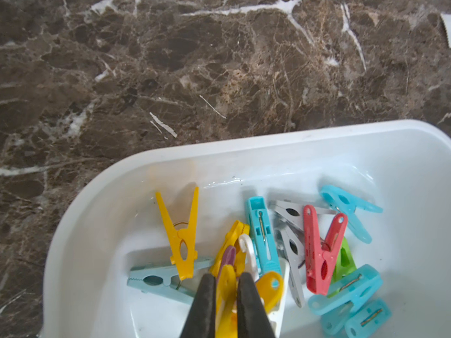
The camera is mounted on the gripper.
> Which way does the yellow peg located at (225, 322) have to go in the picture to reach the box located at (253, 142)? Up or down?
Up.
> Does shifting the gripper rightward move it toward the box located at (253, 142)? Write 1 for yes and 0 for no.
1
> Would the fingertips overshoot the box located at (253, 142) if the gripper advanced 10 cm? Write 1 for yes and 0 for no.
1
